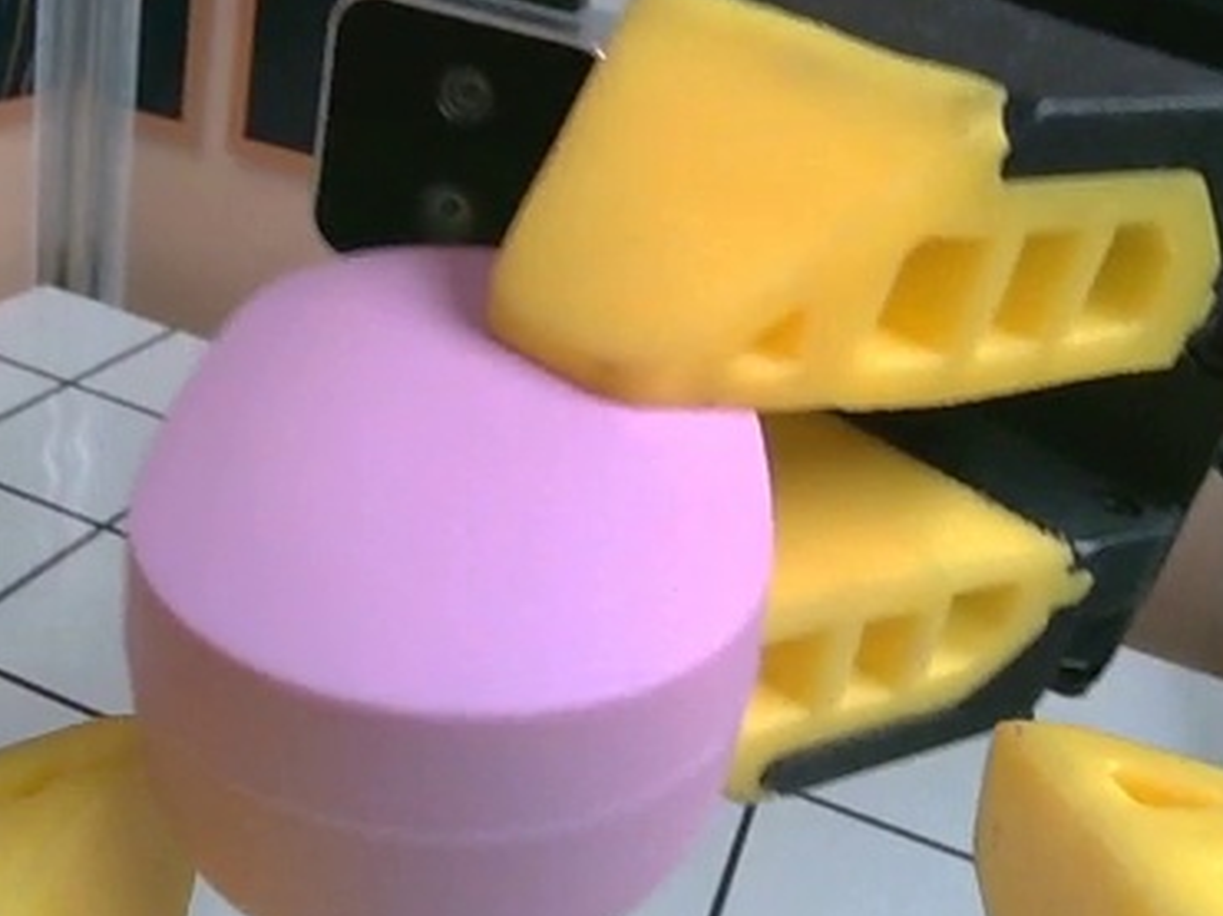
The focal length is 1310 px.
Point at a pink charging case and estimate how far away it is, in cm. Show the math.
Position in the image: (444, 623)
Edges: (127, 611), (761, 611)
Size in the image = 761 - 127 = 634 px
Actual size ≈ 3.7 cm
Distance = focal length * actual size / size in the image = 1310 * 3.7 / 634 = 7.6 cm
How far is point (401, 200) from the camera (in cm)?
19.2
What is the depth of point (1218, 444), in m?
0.14
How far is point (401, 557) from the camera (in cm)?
7.6
